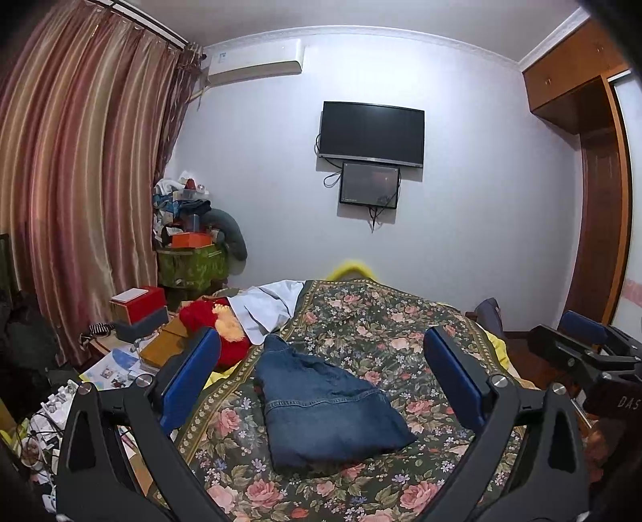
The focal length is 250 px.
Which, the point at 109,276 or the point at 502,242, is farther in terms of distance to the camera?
the point at 502,242

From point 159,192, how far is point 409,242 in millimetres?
1980

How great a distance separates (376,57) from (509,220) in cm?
167.5

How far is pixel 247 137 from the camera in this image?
68.67 inches

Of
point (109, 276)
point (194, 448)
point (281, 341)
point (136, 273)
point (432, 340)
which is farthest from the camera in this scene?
point (136, 273)

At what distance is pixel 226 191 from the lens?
1.852 metres

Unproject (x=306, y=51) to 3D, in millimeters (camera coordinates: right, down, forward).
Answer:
(-125, -1720, 1511)

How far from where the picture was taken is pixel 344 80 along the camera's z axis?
1.531 meters

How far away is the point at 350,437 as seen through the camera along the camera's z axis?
0.340 metres

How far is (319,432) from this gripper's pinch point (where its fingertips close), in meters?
0.335

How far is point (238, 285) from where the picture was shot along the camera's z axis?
2.001 metres

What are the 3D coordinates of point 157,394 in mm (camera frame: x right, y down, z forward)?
(-56, 46, 60)

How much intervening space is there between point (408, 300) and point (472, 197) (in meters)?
1.115

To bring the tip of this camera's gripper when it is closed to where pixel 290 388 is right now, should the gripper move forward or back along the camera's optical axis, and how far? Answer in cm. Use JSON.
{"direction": "forward", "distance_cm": 29.0}

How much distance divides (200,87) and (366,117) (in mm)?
1600

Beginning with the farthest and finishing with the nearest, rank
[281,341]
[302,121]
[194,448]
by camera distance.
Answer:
[302,121]
[281,341]
[194,448]

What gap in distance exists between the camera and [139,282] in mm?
1432

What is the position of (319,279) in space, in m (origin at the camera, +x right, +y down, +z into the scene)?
(-0.017, 0.160, 1.880)

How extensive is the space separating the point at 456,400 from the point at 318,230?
175.5 centimetres

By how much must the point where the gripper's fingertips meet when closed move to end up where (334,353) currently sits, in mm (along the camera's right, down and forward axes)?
(39, 240, 539)

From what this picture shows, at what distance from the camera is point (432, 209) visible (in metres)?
1.630

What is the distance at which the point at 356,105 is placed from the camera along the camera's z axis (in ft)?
4.978

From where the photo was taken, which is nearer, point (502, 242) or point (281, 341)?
point (281, 341)

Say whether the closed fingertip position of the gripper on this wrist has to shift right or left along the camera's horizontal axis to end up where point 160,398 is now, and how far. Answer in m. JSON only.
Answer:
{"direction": "left", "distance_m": 0.054}

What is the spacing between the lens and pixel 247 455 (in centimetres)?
31.9

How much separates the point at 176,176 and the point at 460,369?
242.2 centimetres

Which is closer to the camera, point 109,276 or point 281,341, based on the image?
point 281,341
